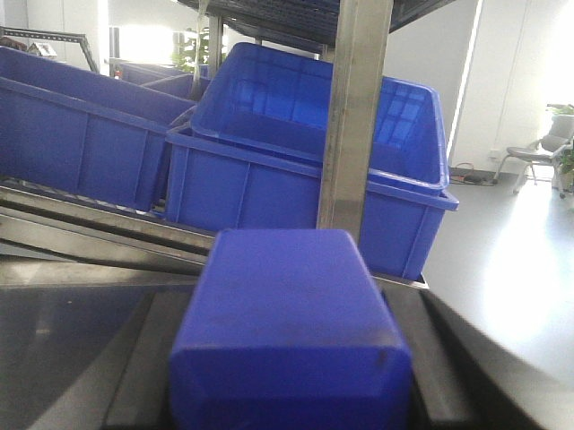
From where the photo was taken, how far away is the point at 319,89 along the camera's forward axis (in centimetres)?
94.5

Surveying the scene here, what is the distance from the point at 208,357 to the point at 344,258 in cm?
4.2

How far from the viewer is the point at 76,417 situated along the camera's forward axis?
2.75 inches

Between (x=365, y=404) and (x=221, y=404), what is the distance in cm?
2.3

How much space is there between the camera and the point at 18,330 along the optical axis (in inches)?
19.72

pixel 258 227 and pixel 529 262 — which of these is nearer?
pixel 258 227

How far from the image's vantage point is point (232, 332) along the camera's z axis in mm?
75

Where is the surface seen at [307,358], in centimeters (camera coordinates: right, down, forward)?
(0.4, 2.5, 7.1)

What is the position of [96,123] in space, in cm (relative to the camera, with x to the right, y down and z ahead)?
(-30.7, -12.6, 72.9)

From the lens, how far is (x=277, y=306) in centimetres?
8.3

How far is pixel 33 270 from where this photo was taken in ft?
2.083

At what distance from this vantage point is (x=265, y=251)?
0.108 m

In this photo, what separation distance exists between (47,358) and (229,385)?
475 mm

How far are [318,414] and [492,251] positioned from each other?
3065 millimetres

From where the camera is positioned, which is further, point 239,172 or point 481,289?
point 481,289

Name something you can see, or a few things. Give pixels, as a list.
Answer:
- tilted blue bin [270,144]

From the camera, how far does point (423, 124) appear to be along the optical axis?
91.2 cm

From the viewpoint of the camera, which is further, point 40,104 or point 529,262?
point 529,262
